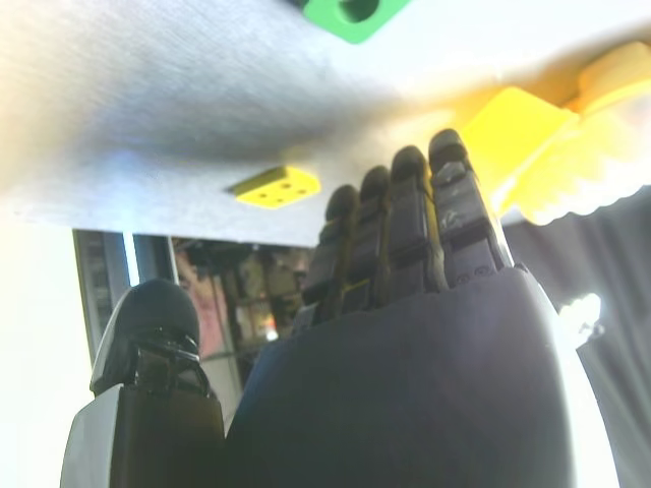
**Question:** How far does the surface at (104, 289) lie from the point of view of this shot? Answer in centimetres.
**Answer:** Depth: 38.8 centimetres.

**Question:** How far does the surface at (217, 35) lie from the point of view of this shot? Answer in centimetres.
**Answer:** Depth: 9.7 centimetres.

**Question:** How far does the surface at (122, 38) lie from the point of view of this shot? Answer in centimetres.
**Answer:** Depth: 9.0 centimetres.

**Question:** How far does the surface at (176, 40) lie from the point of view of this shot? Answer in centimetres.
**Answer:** Depth: 9.5 centimetres.

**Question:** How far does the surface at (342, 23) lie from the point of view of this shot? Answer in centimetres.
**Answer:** Depth: 9.5 centimetres.

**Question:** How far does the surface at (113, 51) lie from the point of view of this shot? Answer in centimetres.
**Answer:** Depth: 9.3 centimetres.

